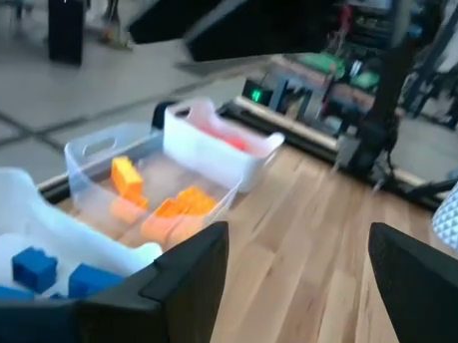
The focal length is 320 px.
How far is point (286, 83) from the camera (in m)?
1.903
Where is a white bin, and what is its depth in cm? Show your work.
Pixel: (243, 164)
Opposite edges: (166, 110), (265, 165)
Span in pixels = sqrt((265 - 166)^2 + (165 - 110)^2) = 113 px
True span ≈ 19.9 cm
Depth = focal length * true span / span in pixels = 320 * 19.9 / 113 = 56.4 cm
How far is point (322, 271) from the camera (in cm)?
46.1
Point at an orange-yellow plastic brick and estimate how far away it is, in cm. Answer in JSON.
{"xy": [126, 175], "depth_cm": 43.8}
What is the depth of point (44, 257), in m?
0.292
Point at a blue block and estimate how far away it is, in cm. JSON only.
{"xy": [32, 264], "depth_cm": 28.2}
